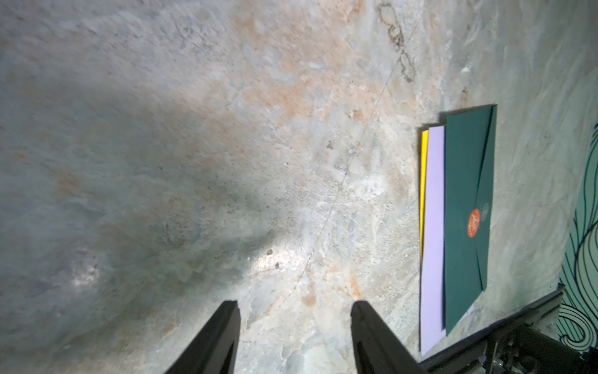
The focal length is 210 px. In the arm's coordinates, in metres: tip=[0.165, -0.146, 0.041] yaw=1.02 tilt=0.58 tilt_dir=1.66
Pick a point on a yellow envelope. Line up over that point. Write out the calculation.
Yellow envelope: pixel (422, 194)
Where the gripper would land: (266, 271)
Offset right in the image ≈ 0.149 m
Offset up in the image ≈ 0.034 m
Image right, in the arm's axes = (cos(yaw), sin(yaw)) = (cos(1.02), sin(1.02)) = (0.523, 0.852)
Image up, in the arm's axes = (-sin(yaw), cos(yaw)) = (-0.852, 0.523)
Move = offset right × image right + offset up × image up = 0.149 × (0.523, 0.852) + 0.034 × (-0.852, 0.523) = (0.049, 0.145) m
Target = tip + move = (0.165, -0.146) + (0.049, 0.145) = (0.214, -0.001) m
Distance to move = √(0.049² + 0.145²) = 0.153 m
Lined up to begin with (within 0.02 m)? 0.153 ≥ 0.02, so no
